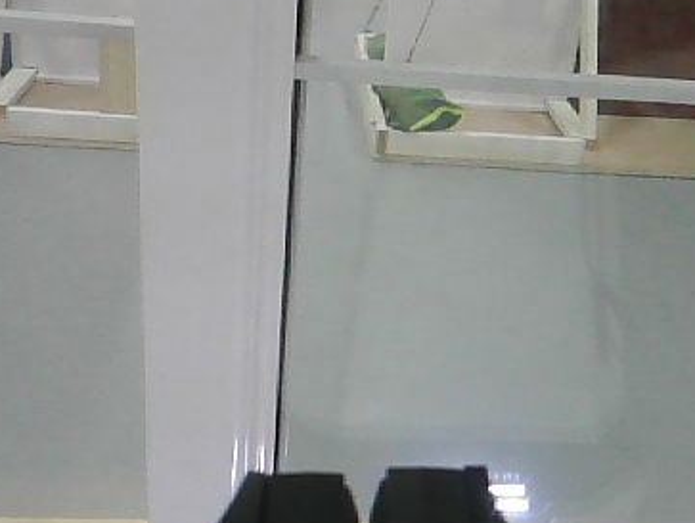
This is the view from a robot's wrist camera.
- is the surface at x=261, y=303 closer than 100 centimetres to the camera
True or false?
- true
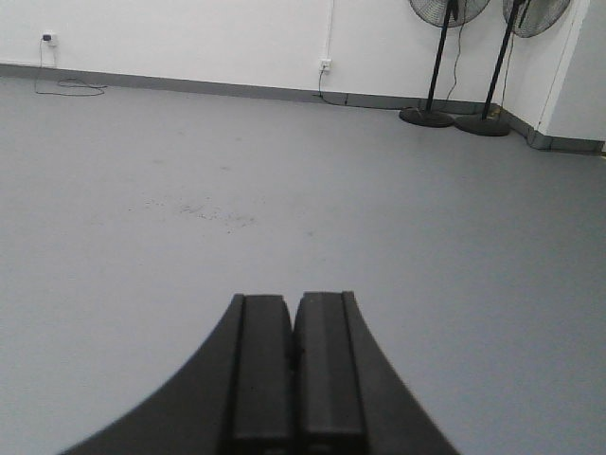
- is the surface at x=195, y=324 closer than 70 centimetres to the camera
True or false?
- false
